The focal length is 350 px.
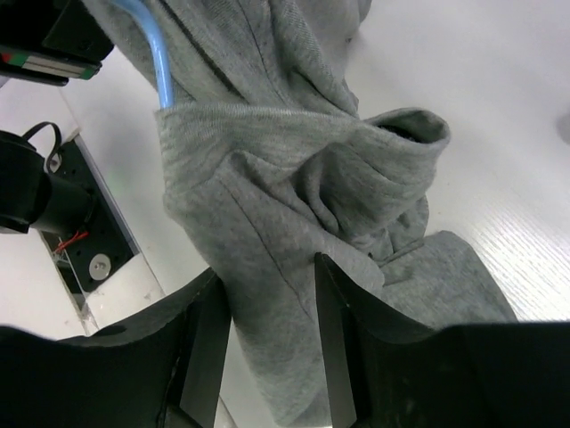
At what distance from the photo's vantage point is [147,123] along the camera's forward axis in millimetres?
427

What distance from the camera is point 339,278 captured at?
0.373ft

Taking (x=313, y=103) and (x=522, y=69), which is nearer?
(x=313, y=103)

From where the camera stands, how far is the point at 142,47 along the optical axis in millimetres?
96

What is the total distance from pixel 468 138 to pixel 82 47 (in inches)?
11.55

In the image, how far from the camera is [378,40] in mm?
353

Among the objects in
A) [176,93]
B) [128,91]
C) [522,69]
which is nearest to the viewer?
[176,93]

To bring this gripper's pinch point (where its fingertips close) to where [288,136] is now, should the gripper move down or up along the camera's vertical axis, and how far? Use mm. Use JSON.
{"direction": "up", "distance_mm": 45}

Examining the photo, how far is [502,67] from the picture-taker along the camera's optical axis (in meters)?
0.308

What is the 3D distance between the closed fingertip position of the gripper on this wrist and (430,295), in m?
0.175

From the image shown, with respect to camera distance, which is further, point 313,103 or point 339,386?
point 313,103

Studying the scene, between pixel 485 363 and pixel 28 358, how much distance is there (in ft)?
0.145

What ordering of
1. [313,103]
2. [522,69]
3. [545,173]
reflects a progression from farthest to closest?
[522,69]
[545,173]
[313,103]

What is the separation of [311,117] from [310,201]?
48 mm

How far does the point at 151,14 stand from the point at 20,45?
2.04 inches

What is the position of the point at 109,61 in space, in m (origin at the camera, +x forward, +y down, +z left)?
(0.477, -0.213, 0.243)

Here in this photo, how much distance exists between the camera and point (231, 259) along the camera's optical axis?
0.119 metres

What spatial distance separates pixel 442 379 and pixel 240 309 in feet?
0.343

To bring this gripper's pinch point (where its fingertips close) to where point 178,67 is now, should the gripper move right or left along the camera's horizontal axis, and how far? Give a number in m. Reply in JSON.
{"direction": "left", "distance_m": 0.026}

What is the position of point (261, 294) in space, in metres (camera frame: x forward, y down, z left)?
(0.131, 0.029, 0.009)

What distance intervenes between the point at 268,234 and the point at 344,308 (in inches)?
1.75

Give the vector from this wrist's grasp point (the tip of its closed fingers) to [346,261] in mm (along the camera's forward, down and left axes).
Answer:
(19, 2, -33)

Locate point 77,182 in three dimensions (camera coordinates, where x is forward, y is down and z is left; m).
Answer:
(0.431, -0.042, 0.258)

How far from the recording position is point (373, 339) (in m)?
0.064

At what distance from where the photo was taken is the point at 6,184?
0.984 feet

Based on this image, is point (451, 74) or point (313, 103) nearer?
point (313, 103)

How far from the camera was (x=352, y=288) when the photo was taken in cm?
10.4
